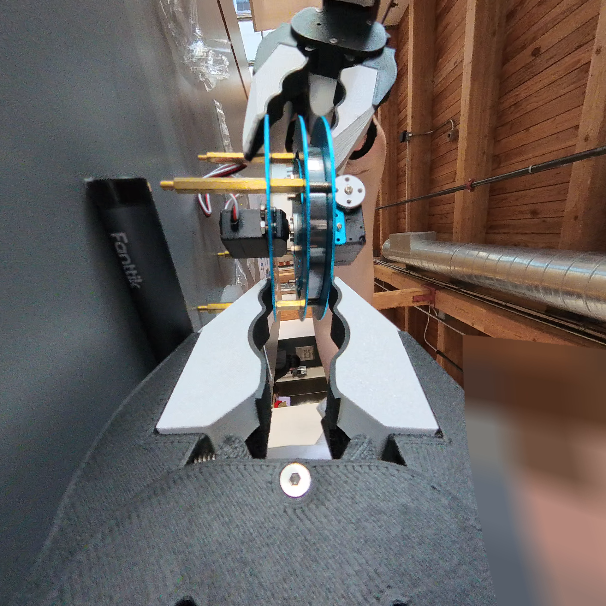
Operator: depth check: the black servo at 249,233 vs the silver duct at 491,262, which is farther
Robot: silver duct
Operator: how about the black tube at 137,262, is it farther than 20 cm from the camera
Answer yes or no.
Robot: No.
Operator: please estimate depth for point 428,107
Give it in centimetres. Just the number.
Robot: 359.1
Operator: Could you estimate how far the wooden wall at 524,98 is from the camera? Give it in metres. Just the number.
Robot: 2.267
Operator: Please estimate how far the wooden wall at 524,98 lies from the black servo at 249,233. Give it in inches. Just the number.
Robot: 135.1
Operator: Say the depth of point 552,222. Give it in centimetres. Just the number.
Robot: 214.0
